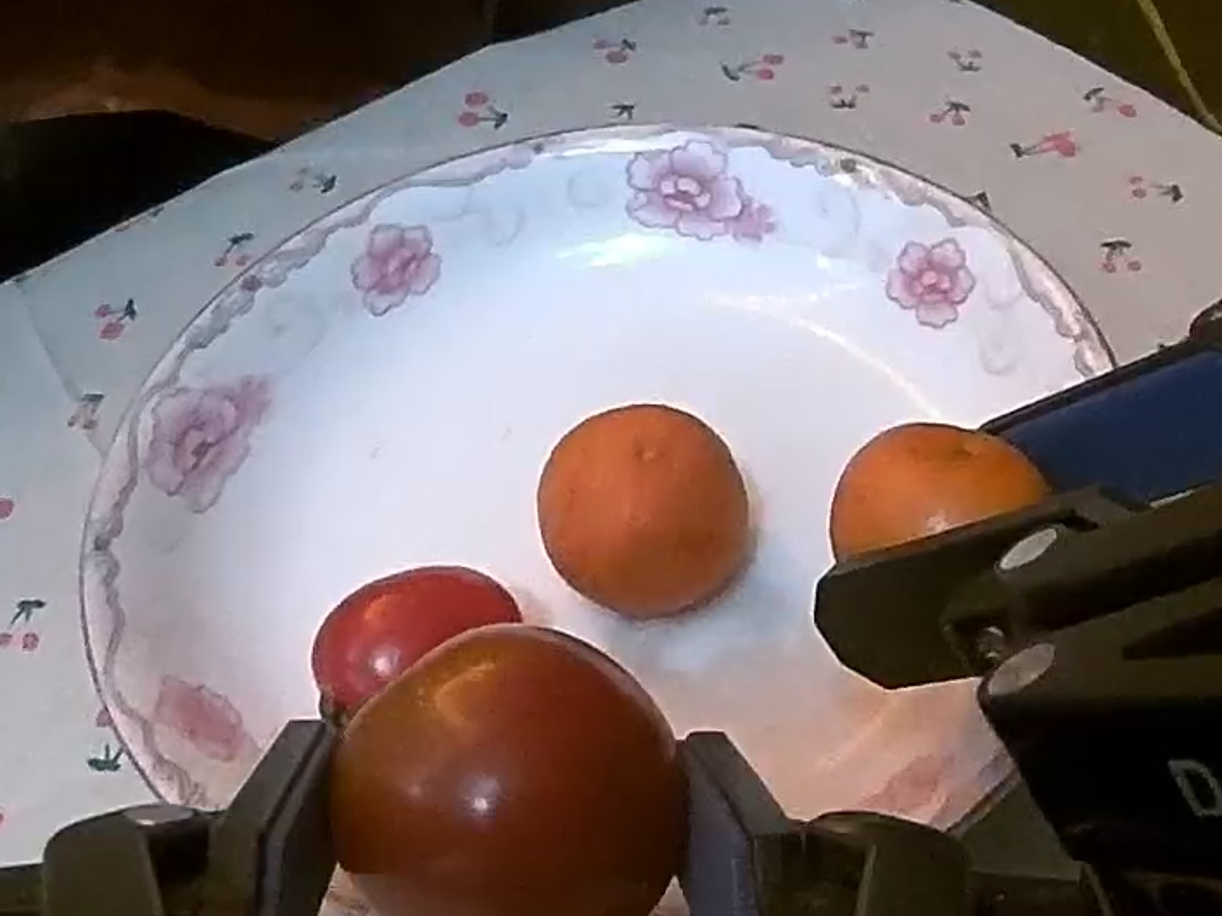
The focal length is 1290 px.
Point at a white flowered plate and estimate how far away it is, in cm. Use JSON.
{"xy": [367, 407], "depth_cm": 26.1}
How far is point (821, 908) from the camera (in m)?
0.098
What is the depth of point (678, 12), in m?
0.367
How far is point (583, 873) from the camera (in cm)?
12.9
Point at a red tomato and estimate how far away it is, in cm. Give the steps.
Pixel: (413, 610)
Edge pixels: (313, 673), (490, 578)
Apparent span = √((490 - 313)² + (673 - 578)²) = 201 px
Real span ≈ 3.1 cm
Distance = focal length · real span / apparent span = 1290 · 3.1 / 201 = 19.9 cm
